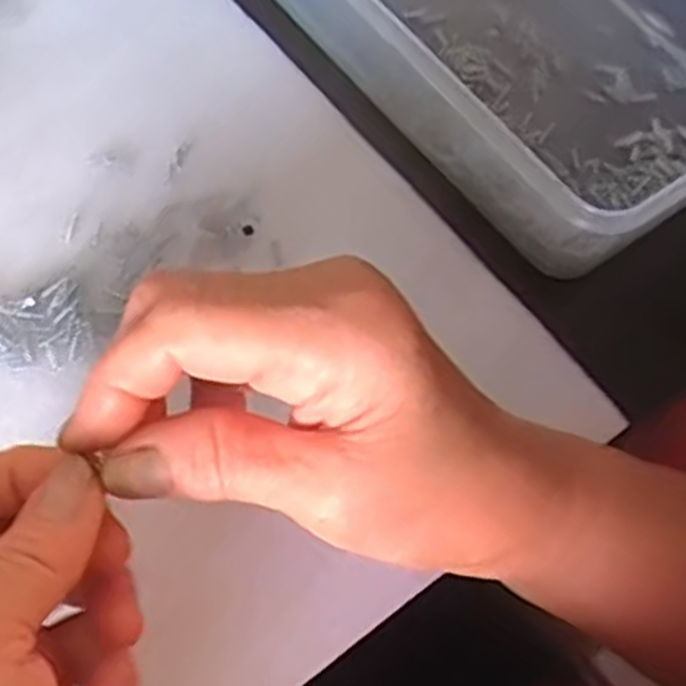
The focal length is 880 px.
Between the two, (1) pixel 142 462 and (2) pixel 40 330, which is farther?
(2) pixel 40 330

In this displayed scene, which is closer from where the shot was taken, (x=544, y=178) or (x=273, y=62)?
(x=544, y=178)

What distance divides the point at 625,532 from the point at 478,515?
0.180 ft

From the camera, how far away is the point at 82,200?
1.109 feet

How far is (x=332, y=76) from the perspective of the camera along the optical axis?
38.1 centimetres

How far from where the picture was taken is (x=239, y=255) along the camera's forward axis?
33.8cm

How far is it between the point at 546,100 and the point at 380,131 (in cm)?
7.6

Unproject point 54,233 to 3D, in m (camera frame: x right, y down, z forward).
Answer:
(-0.111, -0.041, 0.331)

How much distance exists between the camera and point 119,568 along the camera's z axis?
0.234 m

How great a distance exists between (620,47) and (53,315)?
27.1 cm

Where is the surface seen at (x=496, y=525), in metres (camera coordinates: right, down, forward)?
(0.039, 0.048, 0.229)

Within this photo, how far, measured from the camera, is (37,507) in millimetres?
216

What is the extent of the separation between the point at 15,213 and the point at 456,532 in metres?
0.215

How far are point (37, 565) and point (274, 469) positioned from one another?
0.202 ft

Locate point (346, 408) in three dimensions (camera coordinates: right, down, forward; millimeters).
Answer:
(0, 16, 209)

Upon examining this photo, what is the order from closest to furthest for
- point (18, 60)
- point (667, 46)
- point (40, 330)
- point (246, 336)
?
1. point (246, 336)
2. point (40, 330)
3. point (18, 60)
4. point (667, 46)

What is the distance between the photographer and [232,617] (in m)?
0.277

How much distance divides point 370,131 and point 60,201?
12.8 centimetres

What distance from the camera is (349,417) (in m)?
0.210

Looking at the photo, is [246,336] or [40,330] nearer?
[246,336]

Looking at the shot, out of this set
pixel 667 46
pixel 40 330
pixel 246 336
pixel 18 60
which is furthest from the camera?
pixel 667 46

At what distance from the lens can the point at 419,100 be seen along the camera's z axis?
1.218 feet

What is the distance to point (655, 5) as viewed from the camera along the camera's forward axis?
40.9 centimetres
